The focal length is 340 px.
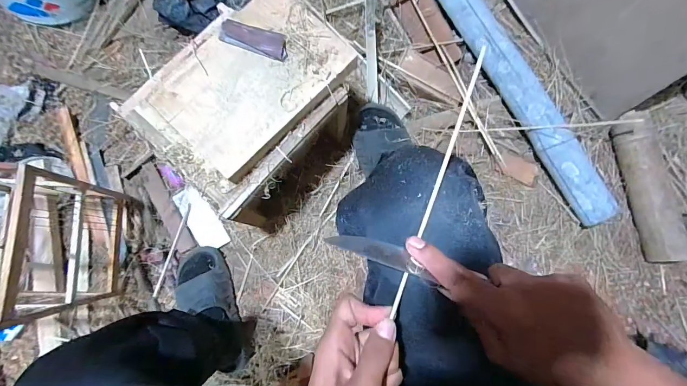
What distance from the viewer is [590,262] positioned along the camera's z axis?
2.486 feet

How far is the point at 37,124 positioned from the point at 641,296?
1420mm

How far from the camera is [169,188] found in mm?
780

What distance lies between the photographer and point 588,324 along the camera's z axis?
22.6 cm

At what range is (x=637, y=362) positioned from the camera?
0.705 feet

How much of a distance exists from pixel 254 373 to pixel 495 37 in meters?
0.916

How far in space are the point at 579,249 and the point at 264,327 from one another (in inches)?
28.89

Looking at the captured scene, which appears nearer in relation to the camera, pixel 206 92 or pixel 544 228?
pixel 206 92

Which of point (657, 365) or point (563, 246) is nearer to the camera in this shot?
point (657, 365)

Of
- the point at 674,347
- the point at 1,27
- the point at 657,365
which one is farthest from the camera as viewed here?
the point at 1,27

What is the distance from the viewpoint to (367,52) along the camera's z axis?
760 mm

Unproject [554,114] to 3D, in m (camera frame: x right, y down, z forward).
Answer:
(0.456, -0.170, 0.729)

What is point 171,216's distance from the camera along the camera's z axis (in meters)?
0.783

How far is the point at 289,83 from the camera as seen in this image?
1.761 feet

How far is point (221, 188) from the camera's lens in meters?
0.549

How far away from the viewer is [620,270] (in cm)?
75.4

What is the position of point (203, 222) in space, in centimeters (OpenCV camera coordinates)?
(-32.3, 6.7, 77.9)

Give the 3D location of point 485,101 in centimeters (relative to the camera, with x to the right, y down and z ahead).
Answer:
(34.6, -22.4, 82.4)

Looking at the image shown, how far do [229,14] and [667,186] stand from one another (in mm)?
958

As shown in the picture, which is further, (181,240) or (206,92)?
(181,240)

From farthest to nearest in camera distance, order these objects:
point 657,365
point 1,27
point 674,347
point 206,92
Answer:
point 1,27 → point 674,347 → point 206,92 → point 657,365

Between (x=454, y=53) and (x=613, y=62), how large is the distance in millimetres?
331

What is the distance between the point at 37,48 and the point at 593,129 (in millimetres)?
1361
